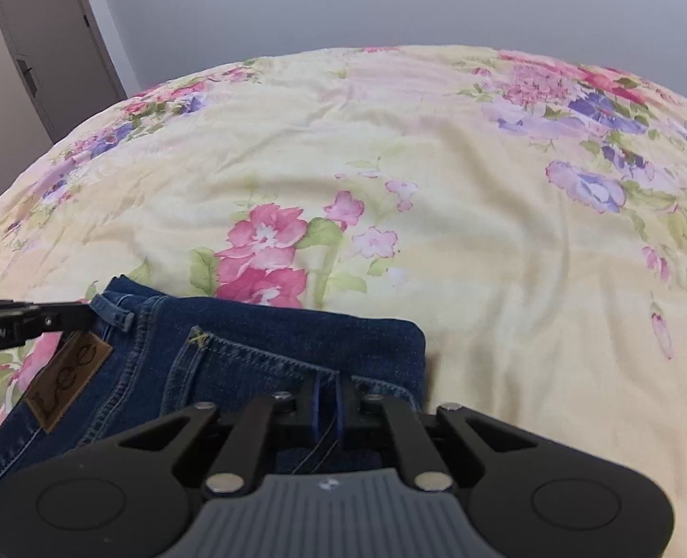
Do you have the folded pants in sight? Write 1 for yes and 0 for no.

1

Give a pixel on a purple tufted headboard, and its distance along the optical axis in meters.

I don't see the purple tufted headboard anywhere in the frame.

Work out how far the brown leather label is from the camera's viewpoint. No need to be exact.

Somewhere near 0.17 metres.

How far does the camera sit from the bed cover at [476, 214]? No need to be exact.

It's about 0.24 metres away.

